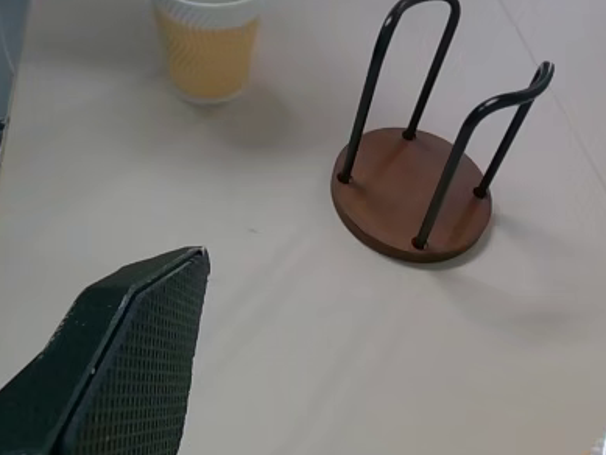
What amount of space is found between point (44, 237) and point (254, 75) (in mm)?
179

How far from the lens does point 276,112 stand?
1.373 ft

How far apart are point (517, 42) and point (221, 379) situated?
38.0 cm

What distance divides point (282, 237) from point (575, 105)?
272mm

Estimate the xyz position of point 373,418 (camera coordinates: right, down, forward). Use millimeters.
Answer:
(35, 95, 310)

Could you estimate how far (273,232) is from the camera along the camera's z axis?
1.194 ft

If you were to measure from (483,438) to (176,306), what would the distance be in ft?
0.867

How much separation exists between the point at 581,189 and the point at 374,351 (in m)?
0.202

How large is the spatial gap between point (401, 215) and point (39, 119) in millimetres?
229

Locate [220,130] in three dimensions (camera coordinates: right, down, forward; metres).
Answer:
(-0.053, -0.063, 0.403)

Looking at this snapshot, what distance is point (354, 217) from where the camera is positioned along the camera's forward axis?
14.48 inches

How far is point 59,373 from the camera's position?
0.222 feet

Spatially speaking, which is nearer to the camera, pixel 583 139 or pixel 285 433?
pixel 285 433

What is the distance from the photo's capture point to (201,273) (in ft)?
0.334

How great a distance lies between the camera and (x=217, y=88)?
40.7 centimetres

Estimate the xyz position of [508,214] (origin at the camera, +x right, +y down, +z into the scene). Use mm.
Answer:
(135, -9, 395)

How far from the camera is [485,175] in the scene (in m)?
0.383

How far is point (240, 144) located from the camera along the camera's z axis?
398 mm

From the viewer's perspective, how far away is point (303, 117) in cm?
41.9
